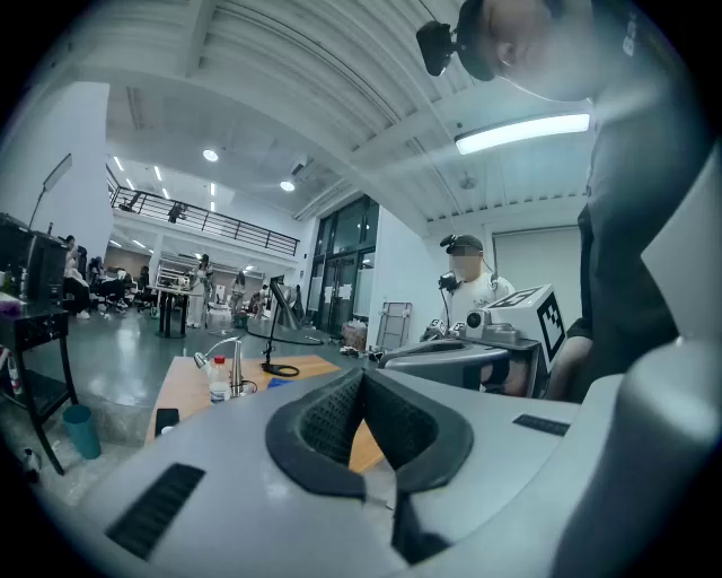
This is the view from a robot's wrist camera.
Between pixel <300, 235> and pixel <439, 230>, which is at greater depth?
Answer: Pixel <300, 235>.
Would pixel <288, 225> be more than 2.9 metres from the camera in this shot?
Answer: Yes.
In the actual world, pixel <386, 279> is how far from pixel <288, 225>? Report lengths in meters. A rough figure will do.
Answer: 4.4 metres.
Is the distance from the camera to pixel <386, 279> smaller than the distance from the camera to pixel <344, 163>?
Answer: No.
Which is at a greater distance from the camera, pixel <345, 149> or pixel <280, 298>?
Answer: Pixel <345, 149>.
